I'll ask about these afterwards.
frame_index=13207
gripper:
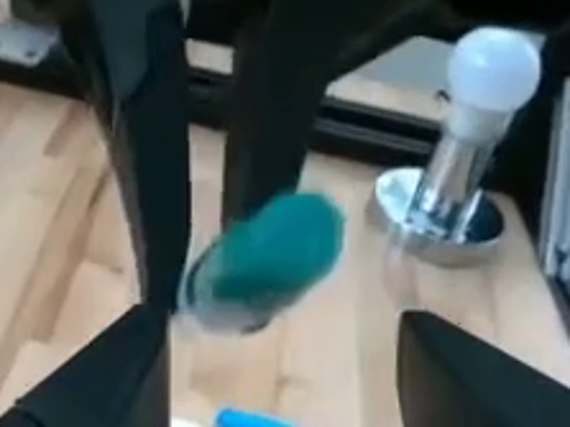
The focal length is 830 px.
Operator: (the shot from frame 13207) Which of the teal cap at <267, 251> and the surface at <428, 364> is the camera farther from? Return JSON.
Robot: {"result": "teal cap at <267, 251>"}
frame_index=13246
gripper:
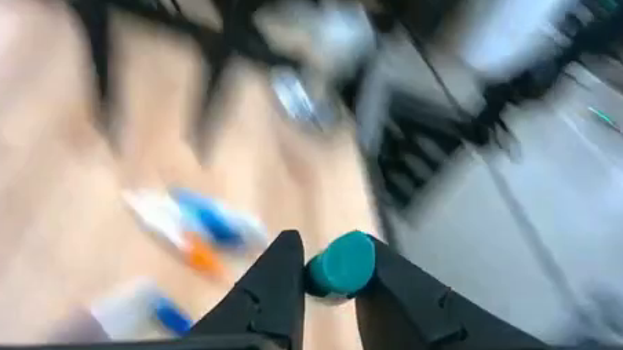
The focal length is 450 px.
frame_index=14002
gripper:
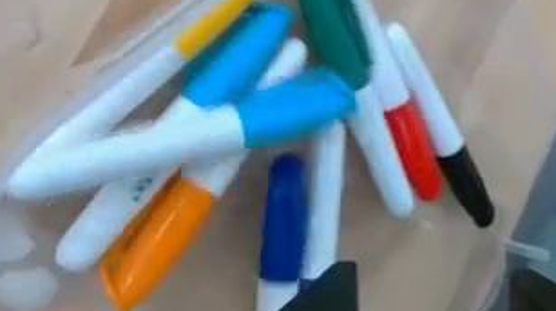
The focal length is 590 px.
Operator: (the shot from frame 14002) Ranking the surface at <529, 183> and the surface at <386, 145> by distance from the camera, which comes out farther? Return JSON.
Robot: {"result": "surface at <529, 183>"}
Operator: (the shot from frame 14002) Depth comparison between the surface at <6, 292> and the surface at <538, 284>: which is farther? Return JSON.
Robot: {"result": "surface at <6, 292>"}
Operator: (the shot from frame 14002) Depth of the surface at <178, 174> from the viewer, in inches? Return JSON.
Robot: {"result_in": 6.2}
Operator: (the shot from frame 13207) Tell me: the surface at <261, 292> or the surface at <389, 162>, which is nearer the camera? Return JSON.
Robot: {"result": "surface at <261, 292>"}
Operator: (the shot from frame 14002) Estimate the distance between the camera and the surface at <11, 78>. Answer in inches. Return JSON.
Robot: {"result_in": 6.0}
